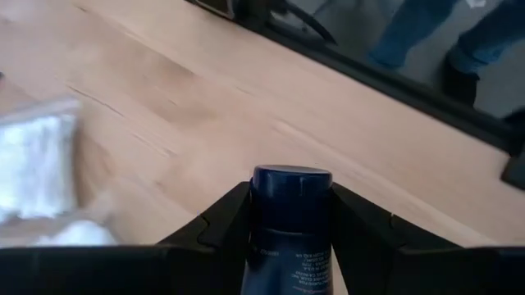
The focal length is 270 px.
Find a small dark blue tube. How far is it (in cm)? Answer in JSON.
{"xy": [289, 265], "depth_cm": 8.8}
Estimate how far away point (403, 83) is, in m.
0.199
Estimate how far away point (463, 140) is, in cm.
18.2
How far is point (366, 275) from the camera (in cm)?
7.1
